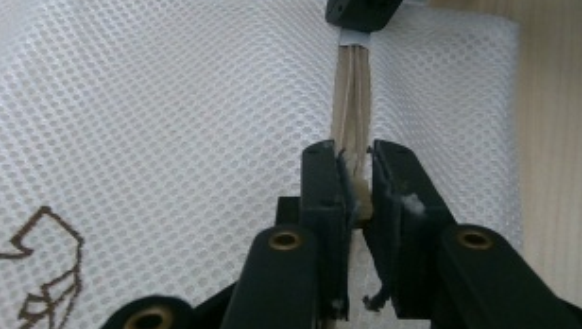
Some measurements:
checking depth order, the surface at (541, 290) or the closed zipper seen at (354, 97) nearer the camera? surface at (541, 290)
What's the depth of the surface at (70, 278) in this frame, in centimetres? 14.2
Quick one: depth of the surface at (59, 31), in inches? 7.2
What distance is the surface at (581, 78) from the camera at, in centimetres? 17.3
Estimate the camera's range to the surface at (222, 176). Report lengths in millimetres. 156
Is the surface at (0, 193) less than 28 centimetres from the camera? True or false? True
